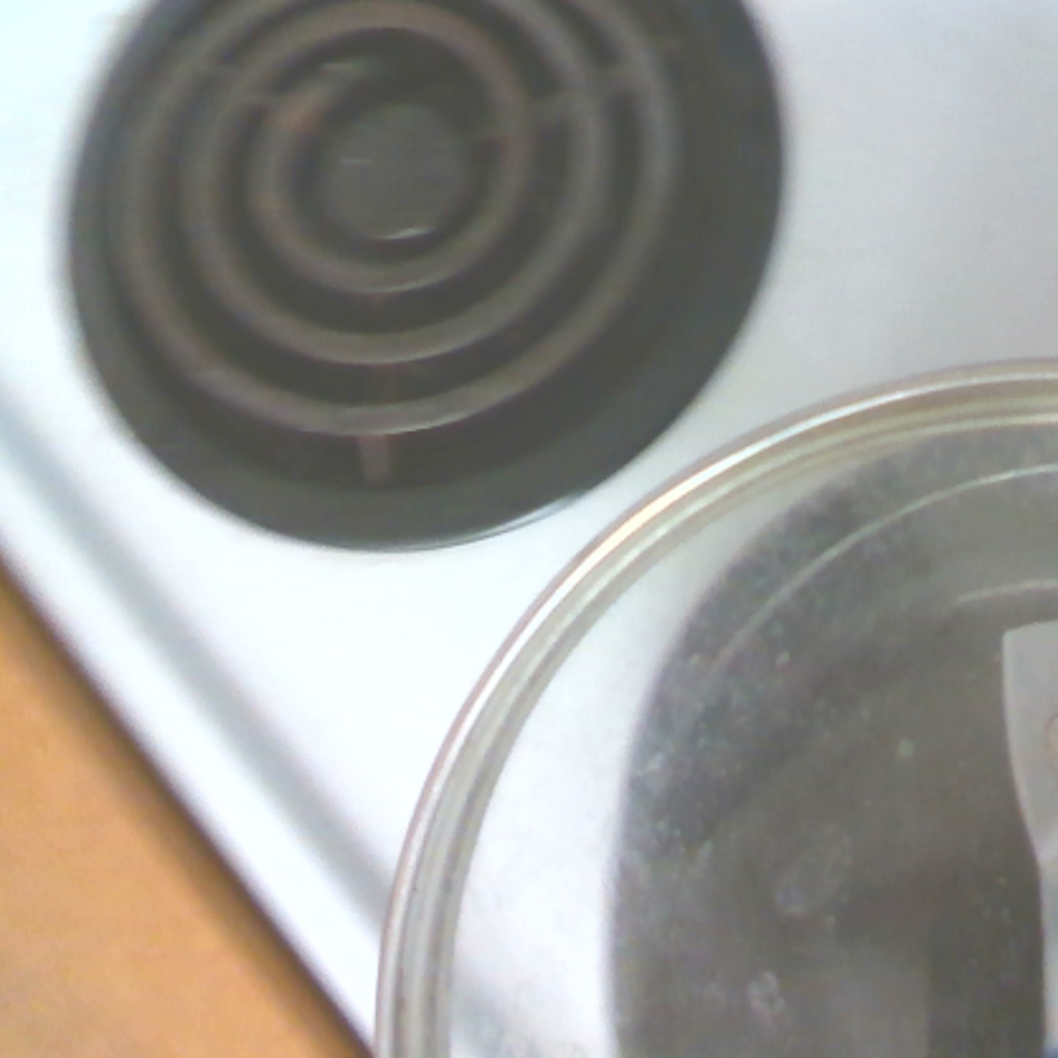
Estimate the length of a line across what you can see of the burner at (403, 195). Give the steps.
True size ≈ 17.6 cm
Opposite edges: (79, 195), (777, 195)
Size in pixels = 777 − 79 = 698 px
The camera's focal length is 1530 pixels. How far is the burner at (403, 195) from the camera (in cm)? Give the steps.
Depth = focal length × true size / size in pixels = 1530 × 17.6 / 698 = 38.6 cm
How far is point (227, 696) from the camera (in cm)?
36.2
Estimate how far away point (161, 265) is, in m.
0.383
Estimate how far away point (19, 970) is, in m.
0.347
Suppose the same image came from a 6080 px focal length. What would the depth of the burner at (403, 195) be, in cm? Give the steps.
Depth = focal length × true size / size in pixels = 6080 × 17.6 / 698 = 153.3 cm
